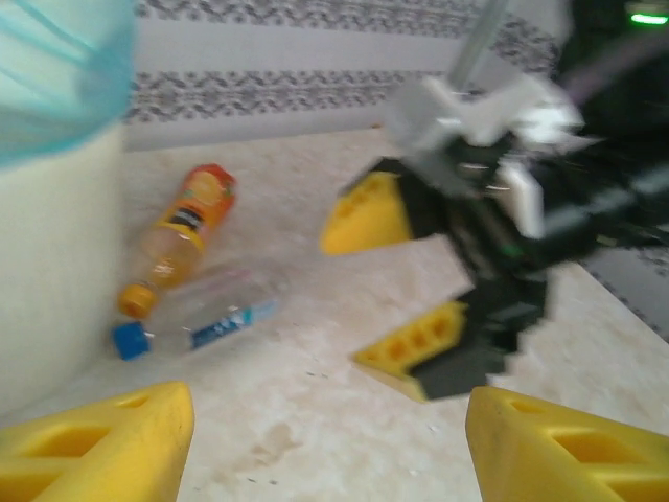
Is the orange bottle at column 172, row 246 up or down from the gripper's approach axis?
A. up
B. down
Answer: B
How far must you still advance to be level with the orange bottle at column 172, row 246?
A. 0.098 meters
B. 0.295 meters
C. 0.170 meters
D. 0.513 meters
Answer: B
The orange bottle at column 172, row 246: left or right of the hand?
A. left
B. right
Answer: A
